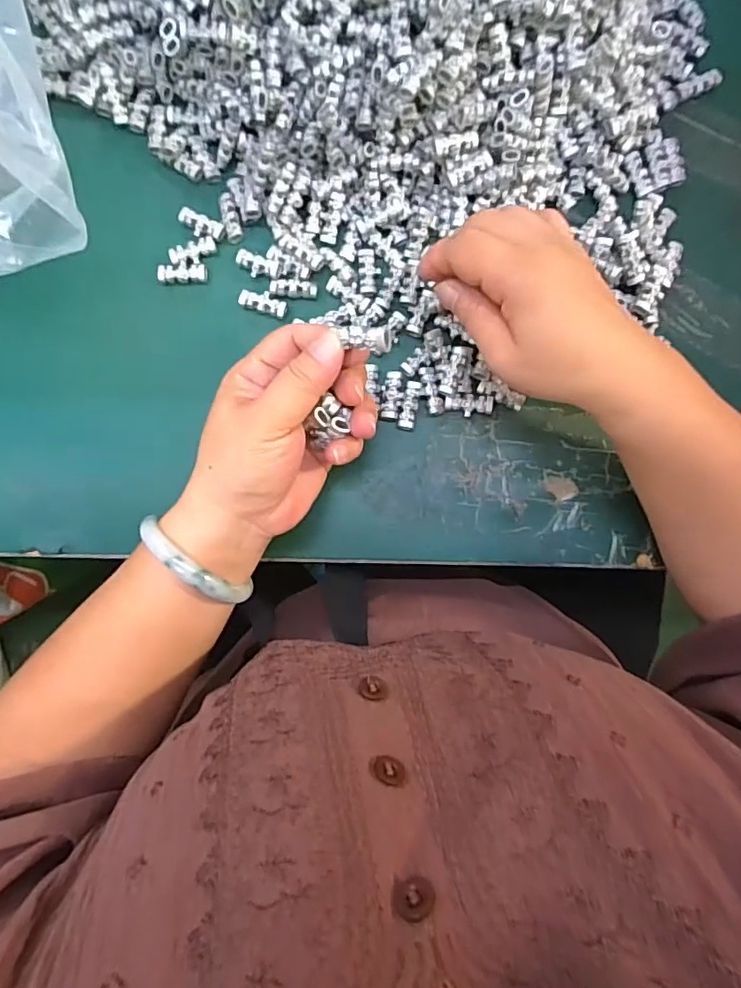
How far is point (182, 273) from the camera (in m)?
0.34
